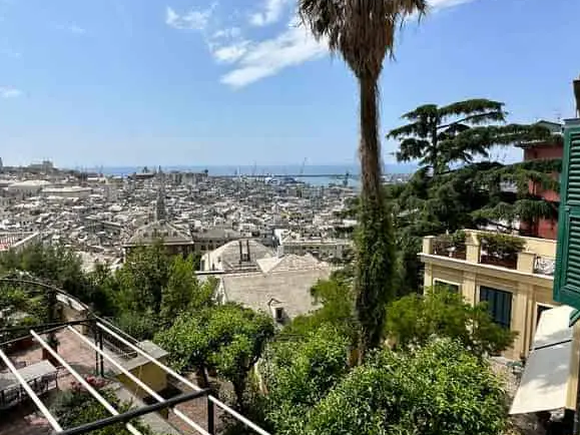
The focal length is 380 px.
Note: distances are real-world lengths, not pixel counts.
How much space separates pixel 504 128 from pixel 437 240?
726cm

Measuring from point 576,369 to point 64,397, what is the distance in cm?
712

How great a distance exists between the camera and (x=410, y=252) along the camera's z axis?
1446 centimetres

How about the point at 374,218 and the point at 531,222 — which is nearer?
the point at 374,218

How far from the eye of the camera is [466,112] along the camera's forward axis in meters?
16.6

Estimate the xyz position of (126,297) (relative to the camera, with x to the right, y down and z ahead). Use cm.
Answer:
(-601, 291, 1375)

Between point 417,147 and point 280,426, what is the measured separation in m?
15.2

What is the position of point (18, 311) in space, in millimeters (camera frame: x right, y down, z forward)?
(-6032, 2077, 8125)

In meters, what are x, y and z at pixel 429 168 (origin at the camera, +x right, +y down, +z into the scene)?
(6.05, -2.17, 17.48)

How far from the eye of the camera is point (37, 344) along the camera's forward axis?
807 cm

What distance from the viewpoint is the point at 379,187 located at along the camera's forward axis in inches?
258

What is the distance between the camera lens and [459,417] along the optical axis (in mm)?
4045

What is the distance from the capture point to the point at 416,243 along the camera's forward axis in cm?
1444

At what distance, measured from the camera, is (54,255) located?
44.2ft

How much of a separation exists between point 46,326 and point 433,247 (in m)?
9.97

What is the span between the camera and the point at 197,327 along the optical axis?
23.4 ft

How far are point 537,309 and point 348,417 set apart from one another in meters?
7.97

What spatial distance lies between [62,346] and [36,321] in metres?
0.79

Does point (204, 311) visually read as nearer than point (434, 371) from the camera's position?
No

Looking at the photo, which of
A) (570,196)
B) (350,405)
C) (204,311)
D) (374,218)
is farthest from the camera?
(204,311)

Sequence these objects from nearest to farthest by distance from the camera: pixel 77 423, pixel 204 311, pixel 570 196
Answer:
1. pixel 570 196
2. pixel 77 423
3. pixel 204 311

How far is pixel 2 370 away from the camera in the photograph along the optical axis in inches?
268

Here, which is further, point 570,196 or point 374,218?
point 374,218
